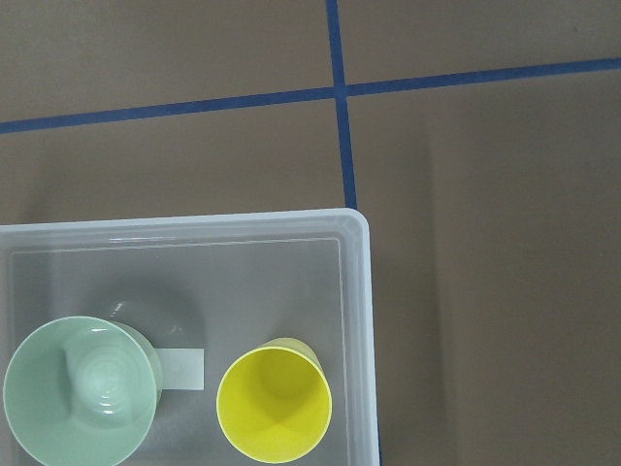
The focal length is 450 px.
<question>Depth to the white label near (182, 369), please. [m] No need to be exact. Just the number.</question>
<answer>0.38</answer>
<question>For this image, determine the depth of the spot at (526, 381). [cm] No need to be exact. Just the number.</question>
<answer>38</answer>
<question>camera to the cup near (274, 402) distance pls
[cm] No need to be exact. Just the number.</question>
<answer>36</answer>
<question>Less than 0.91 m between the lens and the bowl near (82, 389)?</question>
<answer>yes</answer>
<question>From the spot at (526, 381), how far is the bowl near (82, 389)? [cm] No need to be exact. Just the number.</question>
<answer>37</answer>
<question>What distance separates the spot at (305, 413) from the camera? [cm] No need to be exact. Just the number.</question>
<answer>35</answer>
